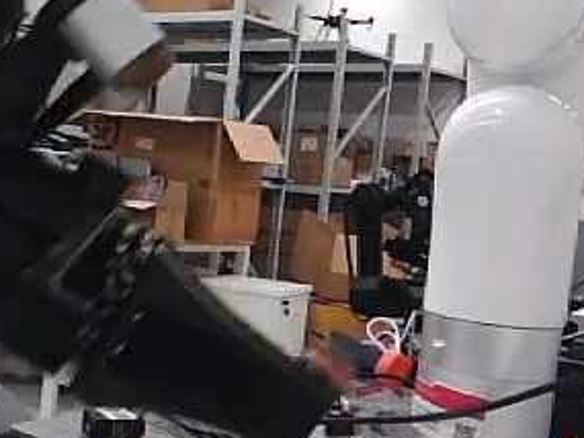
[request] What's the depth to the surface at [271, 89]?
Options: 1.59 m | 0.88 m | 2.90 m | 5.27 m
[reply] 5.27 m
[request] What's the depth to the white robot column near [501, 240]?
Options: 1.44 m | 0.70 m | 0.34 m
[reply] 0.70 m
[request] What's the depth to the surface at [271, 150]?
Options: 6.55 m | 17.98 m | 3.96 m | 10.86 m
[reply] 3.96 m
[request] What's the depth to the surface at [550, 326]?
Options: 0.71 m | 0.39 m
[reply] 0.71 m
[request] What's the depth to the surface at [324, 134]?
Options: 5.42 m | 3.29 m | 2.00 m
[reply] 5.42 m
